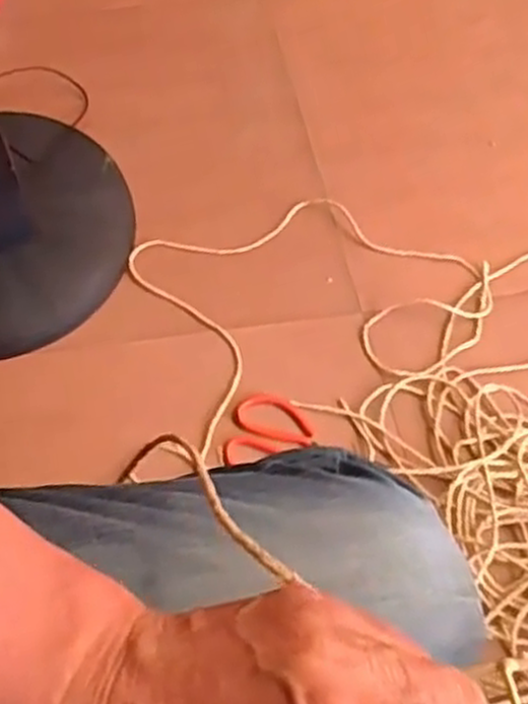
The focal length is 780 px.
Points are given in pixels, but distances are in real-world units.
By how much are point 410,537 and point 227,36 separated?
922 mm

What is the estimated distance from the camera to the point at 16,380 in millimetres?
893

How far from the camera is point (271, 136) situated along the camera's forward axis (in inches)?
42.19

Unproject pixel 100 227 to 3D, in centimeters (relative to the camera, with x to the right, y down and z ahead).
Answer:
(-20.6, -15.7, 95.6)

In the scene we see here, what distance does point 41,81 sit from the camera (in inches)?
40.80

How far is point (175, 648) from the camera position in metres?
0.268

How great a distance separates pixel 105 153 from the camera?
102.7 cm

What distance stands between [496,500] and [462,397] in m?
0.117

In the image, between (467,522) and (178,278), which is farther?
(178,278)

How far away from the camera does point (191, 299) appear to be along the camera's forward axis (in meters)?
0.958

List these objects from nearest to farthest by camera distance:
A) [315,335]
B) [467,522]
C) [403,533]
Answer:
[403,533]
[467,522]
[315,335]

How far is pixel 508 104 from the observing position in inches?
45.27

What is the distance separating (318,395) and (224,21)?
23.85 inches

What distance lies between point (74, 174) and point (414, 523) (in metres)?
0.718

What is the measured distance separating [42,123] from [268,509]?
779 mm

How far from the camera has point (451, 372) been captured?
0.949 metres

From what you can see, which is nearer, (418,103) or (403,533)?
(403,533)

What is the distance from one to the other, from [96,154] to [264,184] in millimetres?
231

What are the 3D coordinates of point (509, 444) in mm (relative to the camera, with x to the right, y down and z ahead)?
(262, 93, 911)

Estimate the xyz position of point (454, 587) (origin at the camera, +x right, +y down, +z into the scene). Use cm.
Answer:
(9.0, 11.0, 41.6)

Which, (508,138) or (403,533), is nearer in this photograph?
(403,533)

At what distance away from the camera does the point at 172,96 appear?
3.589 feet

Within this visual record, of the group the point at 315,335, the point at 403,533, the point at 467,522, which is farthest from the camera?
the point at 315,335
